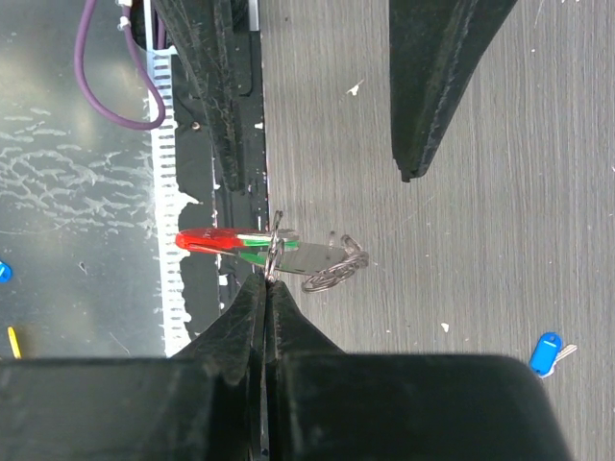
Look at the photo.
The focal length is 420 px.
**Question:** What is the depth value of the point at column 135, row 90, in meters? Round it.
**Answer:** roughly 0.45m

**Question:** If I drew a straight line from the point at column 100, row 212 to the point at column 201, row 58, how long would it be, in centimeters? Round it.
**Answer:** roughly 43cm

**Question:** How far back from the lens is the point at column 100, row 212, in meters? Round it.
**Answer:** roughly 0.46m

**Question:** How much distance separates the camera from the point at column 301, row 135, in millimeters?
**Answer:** roughly 458mm

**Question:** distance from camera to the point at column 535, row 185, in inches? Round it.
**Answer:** roughly 18in

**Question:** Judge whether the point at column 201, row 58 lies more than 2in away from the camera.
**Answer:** yep

